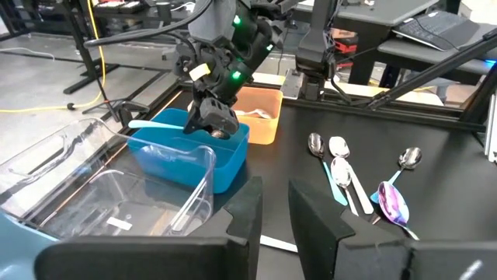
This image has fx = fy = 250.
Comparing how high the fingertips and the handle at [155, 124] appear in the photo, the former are lower.
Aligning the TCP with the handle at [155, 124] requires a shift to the left.
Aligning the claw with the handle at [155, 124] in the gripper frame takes 19.0 cm to the left and 7.2 cm down.
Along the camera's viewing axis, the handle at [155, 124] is 47.0 cm out.
